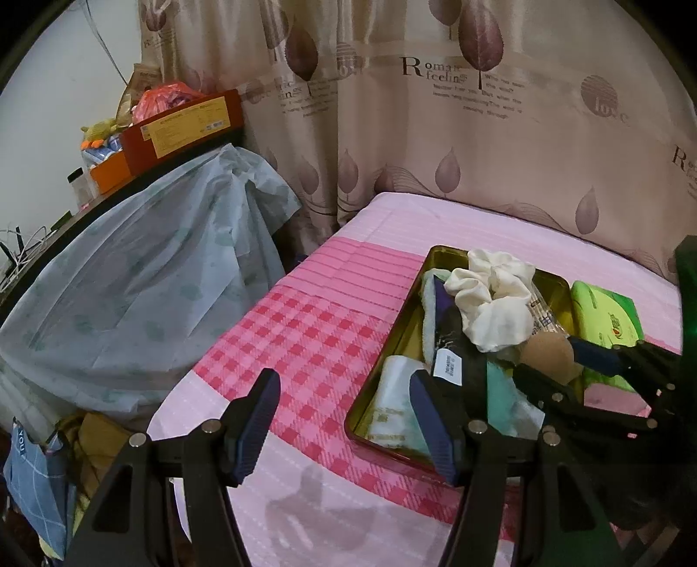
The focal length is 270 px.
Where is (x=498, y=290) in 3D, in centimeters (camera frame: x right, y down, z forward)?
(11.8, -0.7, 18.1)

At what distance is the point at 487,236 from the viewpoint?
39.0cm

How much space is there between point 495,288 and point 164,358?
728 mm

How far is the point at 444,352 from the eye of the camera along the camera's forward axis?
162 mm

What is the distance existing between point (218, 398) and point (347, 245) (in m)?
0.285

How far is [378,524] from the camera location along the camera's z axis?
14.4cm

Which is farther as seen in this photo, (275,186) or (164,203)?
(275,186)

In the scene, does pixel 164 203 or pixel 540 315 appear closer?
pixel 540 315

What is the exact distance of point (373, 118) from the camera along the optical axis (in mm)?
438

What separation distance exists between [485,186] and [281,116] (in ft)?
1.677

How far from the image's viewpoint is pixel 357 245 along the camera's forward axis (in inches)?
15.93

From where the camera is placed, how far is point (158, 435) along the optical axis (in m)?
0.207

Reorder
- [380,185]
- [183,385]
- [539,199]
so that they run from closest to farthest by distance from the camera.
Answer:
[183,385] < [539,199] < [380,185]

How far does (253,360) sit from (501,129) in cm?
53.0

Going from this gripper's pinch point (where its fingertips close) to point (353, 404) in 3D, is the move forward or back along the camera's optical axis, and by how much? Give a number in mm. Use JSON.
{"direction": "forward", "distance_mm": 42}

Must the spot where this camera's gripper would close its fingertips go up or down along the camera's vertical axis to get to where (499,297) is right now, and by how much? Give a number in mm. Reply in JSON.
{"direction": "up", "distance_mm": 36}

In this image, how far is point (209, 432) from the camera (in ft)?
0.225

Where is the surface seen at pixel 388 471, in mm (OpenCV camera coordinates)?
(34, 134, 176)

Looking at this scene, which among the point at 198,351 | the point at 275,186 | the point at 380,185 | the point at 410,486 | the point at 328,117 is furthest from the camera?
the point at 275,186

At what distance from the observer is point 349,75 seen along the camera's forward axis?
1.134 ft

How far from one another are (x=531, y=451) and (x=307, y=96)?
0.594 m

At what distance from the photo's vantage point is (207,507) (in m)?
0.042

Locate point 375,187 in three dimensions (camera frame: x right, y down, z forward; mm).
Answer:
(68, -249, 556)

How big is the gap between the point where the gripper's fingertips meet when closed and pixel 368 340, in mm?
145

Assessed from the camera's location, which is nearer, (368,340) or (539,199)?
(368,340)

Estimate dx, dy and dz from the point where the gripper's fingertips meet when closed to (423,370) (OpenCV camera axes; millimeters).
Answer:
(36, -3, -17)

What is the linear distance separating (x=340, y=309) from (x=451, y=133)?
395mm
